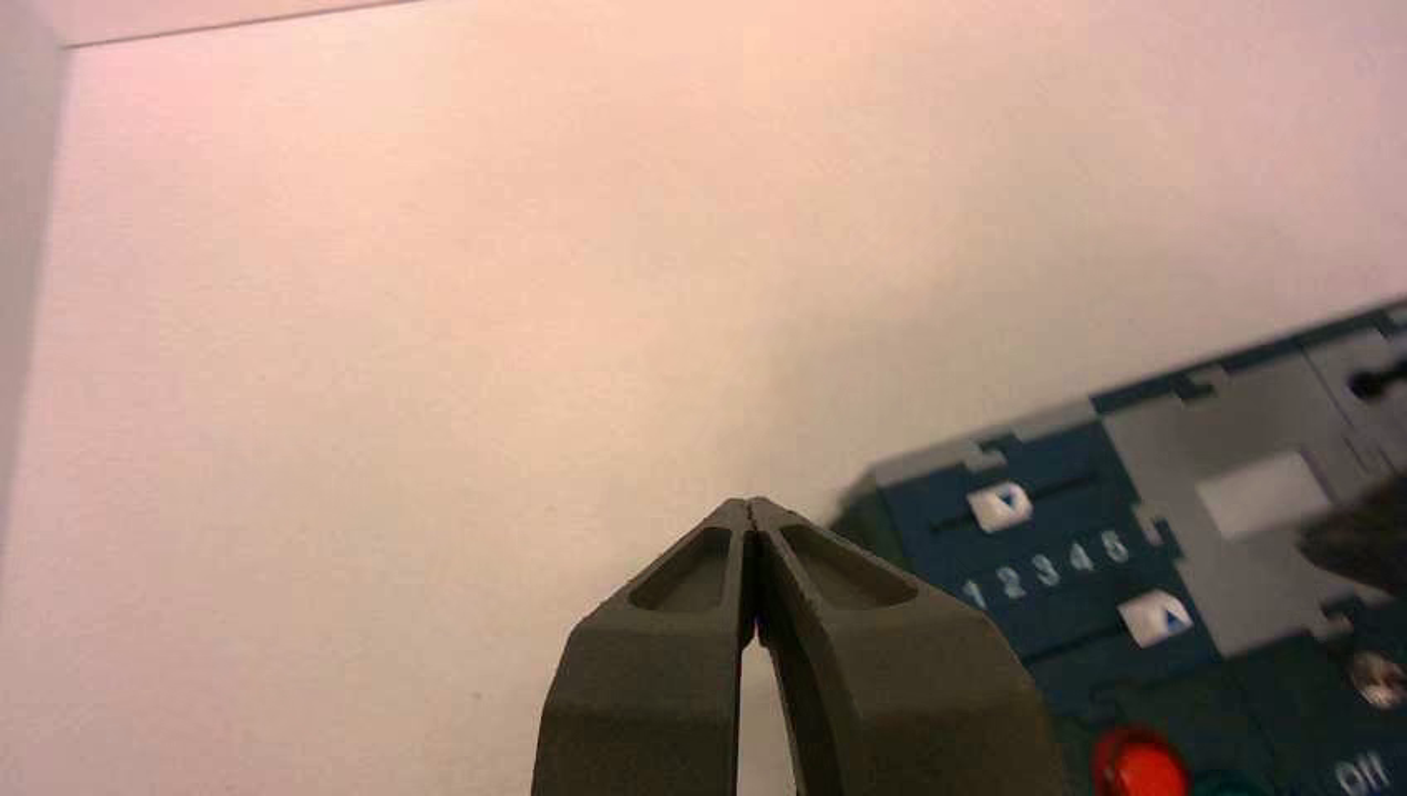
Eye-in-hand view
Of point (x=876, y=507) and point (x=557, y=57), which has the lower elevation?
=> point (x=557, y=57)
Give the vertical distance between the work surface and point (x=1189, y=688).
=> 8.6 centimetres
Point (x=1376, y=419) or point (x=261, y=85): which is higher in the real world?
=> point (x=1376, y=419)
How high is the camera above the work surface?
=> 37.0 centimetres
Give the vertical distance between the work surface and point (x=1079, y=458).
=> 8.6 centimetres
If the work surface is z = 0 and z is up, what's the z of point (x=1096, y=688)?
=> 8.6 centimetres
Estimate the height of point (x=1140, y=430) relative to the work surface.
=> 8.6 centimetres
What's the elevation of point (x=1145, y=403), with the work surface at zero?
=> 8.5 centimetres
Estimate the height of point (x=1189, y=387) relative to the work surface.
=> 8.5 centimetres
